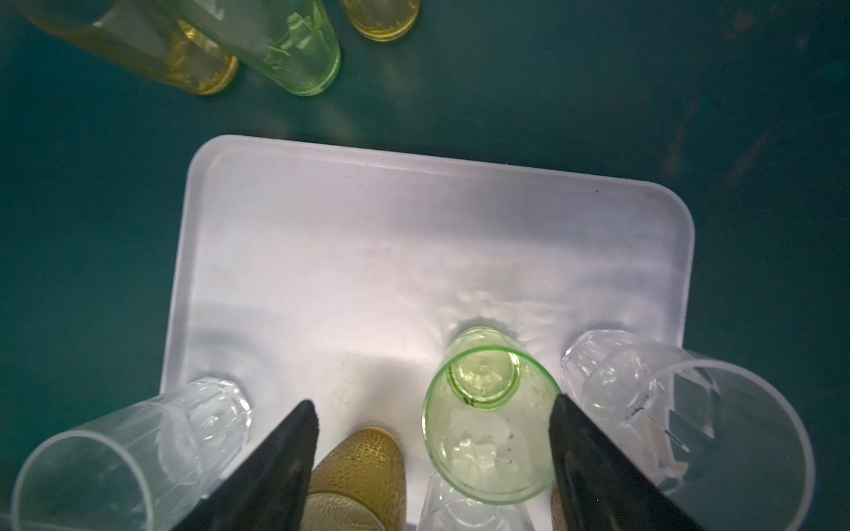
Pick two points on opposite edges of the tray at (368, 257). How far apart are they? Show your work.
Actual span ≈ 23.2 cm
Edges: (408, 477), (446, 159)
Span in pixels = √((446 - 408)² + (477 - 159)²) = 320 px
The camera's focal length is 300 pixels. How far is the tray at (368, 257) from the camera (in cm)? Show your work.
Distance = focal length × actual span / span in pixels = 300 × 23.2 / 320 = 21.8 cm
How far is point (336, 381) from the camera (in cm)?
23.6
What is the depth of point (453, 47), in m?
0.235
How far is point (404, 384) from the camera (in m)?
0.231
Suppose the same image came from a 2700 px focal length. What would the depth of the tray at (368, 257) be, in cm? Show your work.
Distance = focal length × actual span / span in pixels = 2700 × 23.2 / 320 = 195.8 cm
